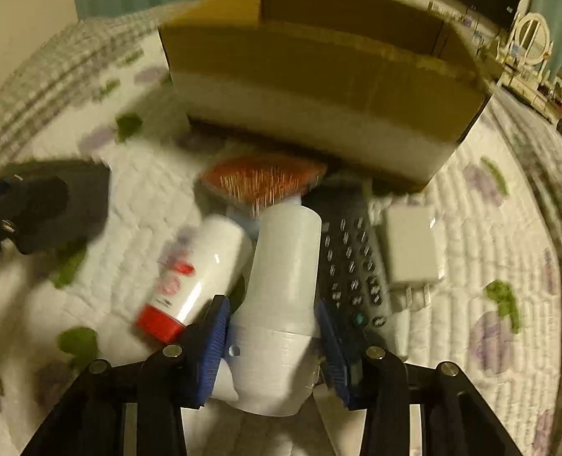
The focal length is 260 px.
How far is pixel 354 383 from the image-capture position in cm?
6.3

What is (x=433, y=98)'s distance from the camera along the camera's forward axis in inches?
4.25

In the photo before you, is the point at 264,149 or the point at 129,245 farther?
the point at 264,149

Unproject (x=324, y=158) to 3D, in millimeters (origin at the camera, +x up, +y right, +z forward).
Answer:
(52, 32, 184)

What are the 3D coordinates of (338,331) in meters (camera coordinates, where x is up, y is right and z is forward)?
(-0.037, 0.021, 0.086)

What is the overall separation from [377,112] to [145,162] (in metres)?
0.165

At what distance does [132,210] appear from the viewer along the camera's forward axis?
15.3 centimetres

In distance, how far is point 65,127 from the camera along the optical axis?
182mm

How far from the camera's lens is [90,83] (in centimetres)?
22.5

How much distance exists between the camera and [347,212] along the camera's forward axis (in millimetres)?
161

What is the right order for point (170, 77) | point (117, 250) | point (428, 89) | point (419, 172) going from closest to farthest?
point (428, 89)
point (117, 250)
point (419, 172)
point (170, 77)

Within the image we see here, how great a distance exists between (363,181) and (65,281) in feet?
0.744

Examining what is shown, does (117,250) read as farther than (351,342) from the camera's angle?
Yes

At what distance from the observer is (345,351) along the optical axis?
0.074m

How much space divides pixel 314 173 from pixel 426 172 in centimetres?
8.1

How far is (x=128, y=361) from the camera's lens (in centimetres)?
10.9

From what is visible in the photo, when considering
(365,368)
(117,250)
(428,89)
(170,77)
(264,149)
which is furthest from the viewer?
(170,77)

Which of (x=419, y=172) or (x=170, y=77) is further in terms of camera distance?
(x=170, y=77)

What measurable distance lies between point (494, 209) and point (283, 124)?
19.3 cm

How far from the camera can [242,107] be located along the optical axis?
0.533 feet

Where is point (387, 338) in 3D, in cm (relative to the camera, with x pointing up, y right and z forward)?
(-6.1, 6.0, 12.6)

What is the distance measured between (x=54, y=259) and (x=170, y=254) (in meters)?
0.090

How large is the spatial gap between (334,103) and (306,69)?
0.027m
